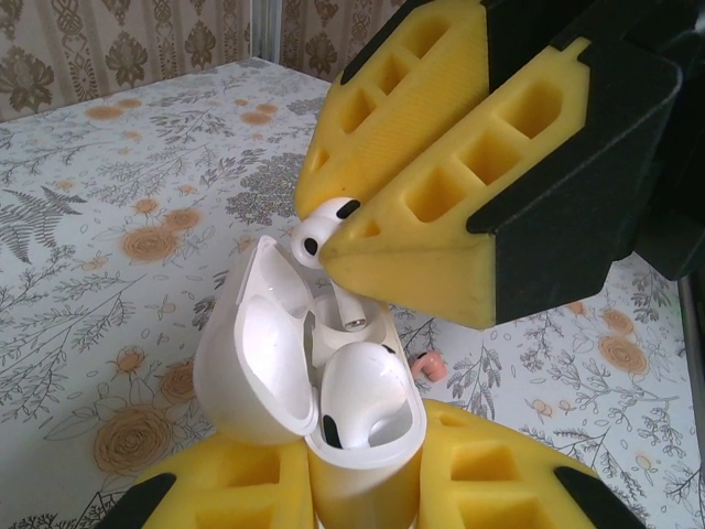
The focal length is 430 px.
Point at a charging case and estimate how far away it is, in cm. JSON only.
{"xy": [258, 363], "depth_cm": 6.6}
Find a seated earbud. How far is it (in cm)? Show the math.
Position in the image: (366, 385)
Endpoints: (321, 395), (407, 395)
Span in pixels = 407 - 321 = 86 px
Actual span ~ 1.4 cm
Depth = focal length * actual span / span in pixels = 430 * 1.4 / 86 = 7.0 cm
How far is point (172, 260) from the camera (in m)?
0.346
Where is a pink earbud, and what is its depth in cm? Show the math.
Position in the image: (430, 363)
Endpoints: (421, 354), (434, 382)
Span in pixels = sqrt((434 - 421)**2 + (382 - 354)**2) = 31 px
Actual span ~ 2.2 cm
Depth = focal length * actual span / span in pixels = 430 * 2.2 / 31 = 30.5 cm
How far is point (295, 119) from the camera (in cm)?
59.4
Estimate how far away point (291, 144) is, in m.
0.534
